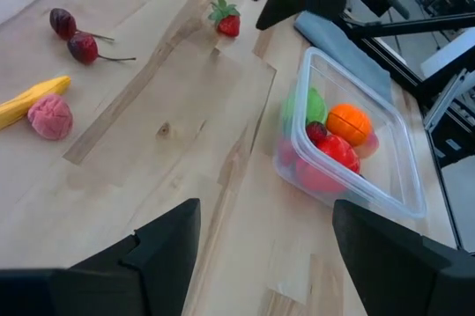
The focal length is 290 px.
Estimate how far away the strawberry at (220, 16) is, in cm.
35.5
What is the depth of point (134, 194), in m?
0.209
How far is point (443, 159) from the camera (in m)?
0.767
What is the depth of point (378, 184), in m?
0.386
